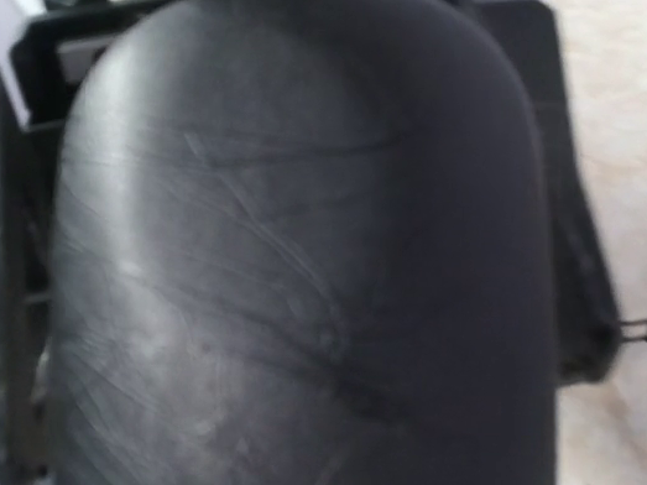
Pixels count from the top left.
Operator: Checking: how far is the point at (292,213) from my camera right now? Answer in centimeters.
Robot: 6.7
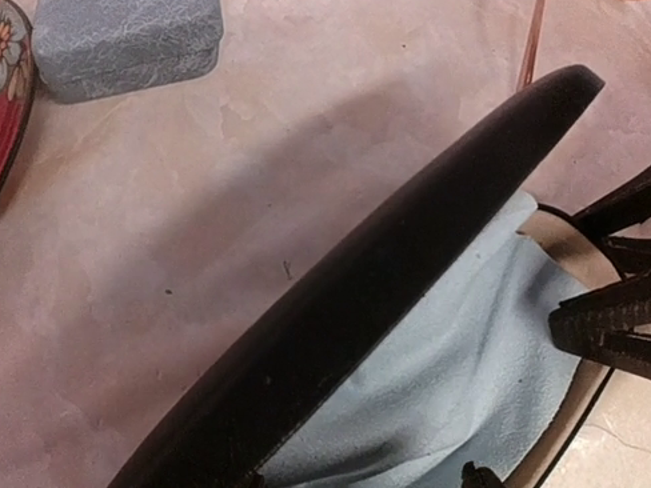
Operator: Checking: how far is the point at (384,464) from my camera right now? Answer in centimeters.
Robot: 11.6
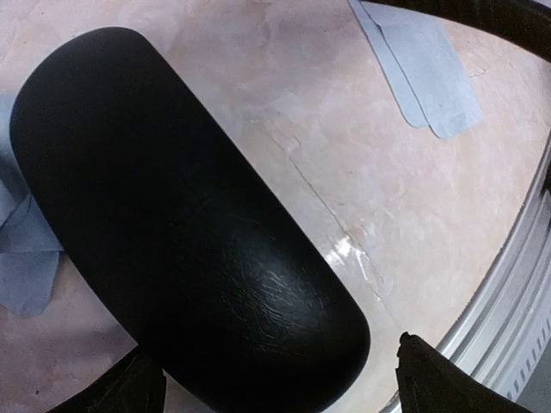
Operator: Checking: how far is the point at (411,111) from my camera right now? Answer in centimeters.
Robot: 15.0
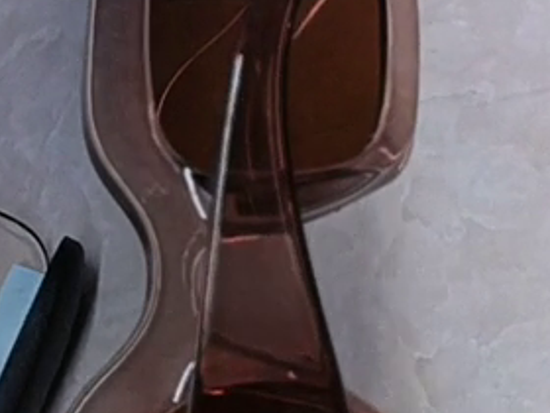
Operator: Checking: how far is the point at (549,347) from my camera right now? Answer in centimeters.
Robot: 20.5
